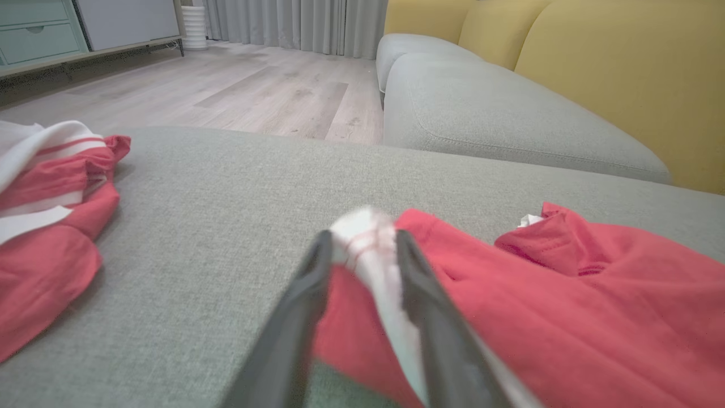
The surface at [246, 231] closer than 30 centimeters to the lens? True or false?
True.
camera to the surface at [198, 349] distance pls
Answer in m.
0.123 meters.
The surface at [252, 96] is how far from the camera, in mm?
1627 millimeters.
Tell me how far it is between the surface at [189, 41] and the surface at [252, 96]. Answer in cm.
154.7 centimeters.
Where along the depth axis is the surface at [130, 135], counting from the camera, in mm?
309 millimeters.
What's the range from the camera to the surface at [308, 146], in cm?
31.3 centimeters.
